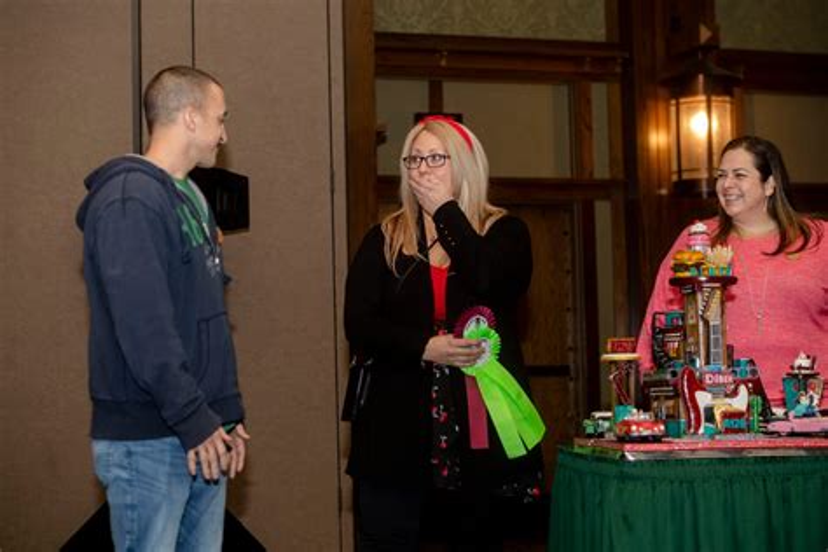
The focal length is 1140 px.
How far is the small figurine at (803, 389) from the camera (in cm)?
267.0
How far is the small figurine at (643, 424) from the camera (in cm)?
243.0
